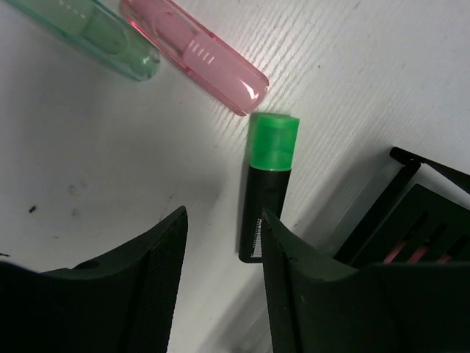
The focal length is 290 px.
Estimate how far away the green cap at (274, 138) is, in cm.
17.1
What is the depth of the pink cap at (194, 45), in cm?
15.5
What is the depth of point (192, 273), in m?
0.213
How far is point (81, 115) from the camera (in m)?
0.160
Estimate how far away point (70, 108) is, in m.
0.157
